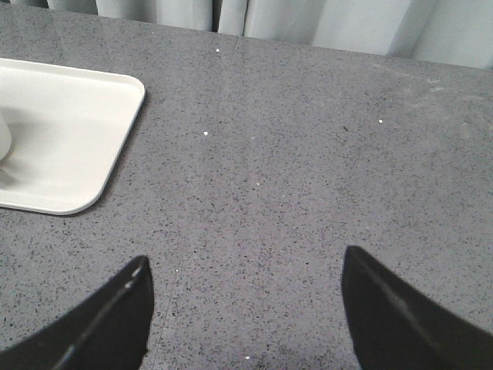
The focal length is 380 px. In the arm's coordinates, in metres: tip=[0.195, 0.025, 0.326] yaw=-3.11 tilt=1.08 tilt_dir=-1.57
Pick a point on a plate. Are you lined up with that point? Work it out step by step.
Plate: pixel (69, 130)
Where the gripper would land, going straight down: below the picture
Offset right in the picture ≈ -0.199 m
Offset up in the picture ≈ 0.285 m
Picture right, in the arm's axes = (cos(yaw), sin(yaw)) = (cos(-3.11), sin(-3.11)) = (-1.000, -0.032)
Picture up, in the arm's axes = (-sin(yaw), cos(yaw)) = (0.032, -1.000)
Move = offset right · picture right + offset up · picture up = -0.199 · (-1.000, -0.032) + 0.285 · (0.032, -1.000) = (0.208, -0.279) m
Target = tip + move = (0.195, 0.025) + (0.208, -0.279) = (0.403, -0.254) m
Length of the move = √(0.208² + (-0.279)²) = 0.348 m
Lined up (within 0.02 m)? 0.348 ≥ 0.02, so no
